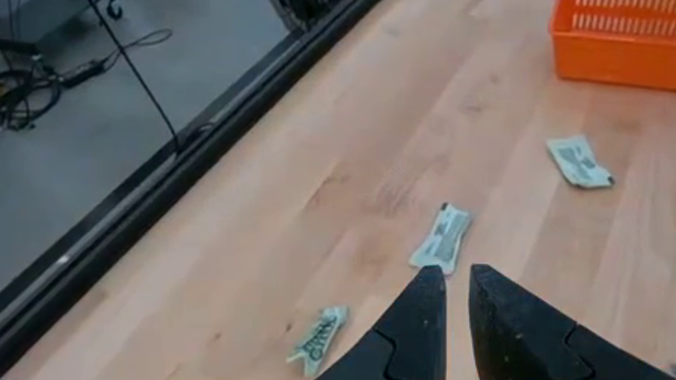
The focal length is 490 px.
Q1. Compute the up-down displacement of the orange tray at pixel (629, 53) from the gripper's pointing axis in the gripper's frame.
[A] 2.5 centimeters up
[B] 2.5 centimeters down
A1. [A]

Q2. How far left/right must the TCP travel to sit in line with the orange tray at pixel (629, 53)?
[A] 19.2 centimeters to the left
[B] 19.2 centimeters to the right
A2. [B]

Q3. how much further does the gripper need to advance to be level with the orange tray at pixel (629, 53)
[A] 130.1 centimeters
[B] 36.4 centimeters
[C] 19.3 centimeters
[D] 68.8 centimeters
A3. [B]

